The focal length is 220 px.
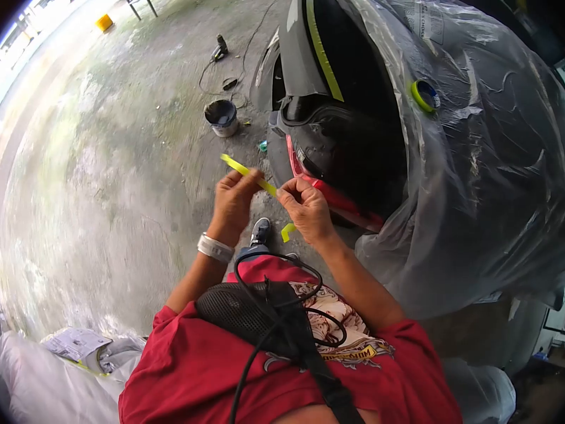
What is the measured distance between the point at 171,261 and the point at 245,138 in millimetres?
1044

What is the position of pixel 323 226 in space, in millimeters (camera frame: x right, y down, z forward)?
(66, 24, 350)

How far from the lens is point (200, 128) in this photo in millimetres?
1510

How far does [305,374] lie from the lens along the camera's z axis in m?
0.19

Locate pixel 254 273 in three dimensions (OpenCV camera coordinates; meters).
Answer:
(-0.079, 0.171, 0.591)

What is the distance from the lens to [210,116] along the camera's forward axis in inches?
51.27

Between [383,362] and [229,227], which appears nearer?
[383,362]

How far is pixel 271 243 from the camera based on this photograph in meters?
1.41

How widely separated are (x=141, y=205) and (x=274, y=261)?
1.28 metres

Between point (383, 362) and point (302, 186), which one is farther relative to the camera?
point (302, 186)

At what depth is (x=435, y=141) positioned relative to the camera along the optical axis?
0.36 m

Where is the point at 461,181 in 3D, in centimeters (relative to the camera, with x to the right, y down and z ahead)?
(40.7, -7.4, 36.7)

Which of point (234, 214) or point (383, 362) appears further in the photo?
point (234, 214)

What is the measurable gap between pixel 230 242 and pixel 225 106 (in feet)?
4.21

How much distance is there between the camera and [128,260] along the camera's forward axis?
132.9cm

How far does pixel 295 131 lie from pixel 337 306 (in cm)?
44.1

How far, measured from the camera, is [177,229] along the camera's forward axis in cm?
141.9

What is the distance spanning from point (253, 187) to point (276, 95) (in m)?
0.35

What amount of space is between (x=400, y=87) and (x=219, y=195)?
0.43 meters

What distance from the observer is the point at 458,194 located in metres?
0.36

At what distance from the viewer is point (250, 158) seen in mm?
1503
